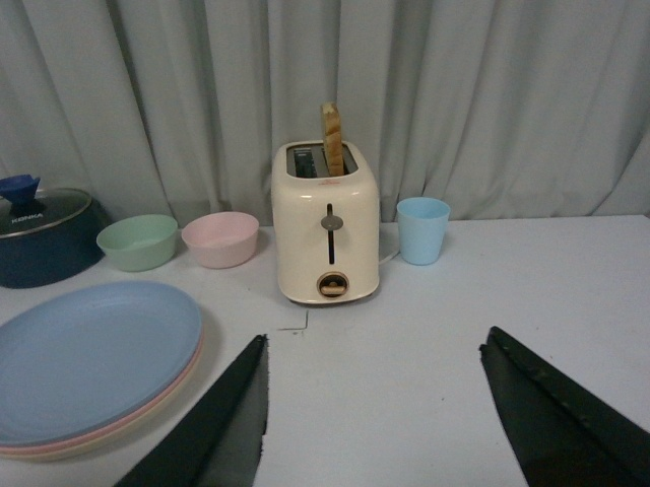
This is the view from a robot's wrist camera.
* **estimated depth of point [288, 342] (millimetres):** 472
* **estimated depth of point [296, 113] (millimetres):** 611
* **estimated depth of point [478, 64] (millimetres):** 567
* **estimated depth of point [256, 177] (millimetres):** 665
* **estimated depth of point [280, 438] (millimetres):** 362
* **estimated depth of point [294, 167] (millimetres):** 524
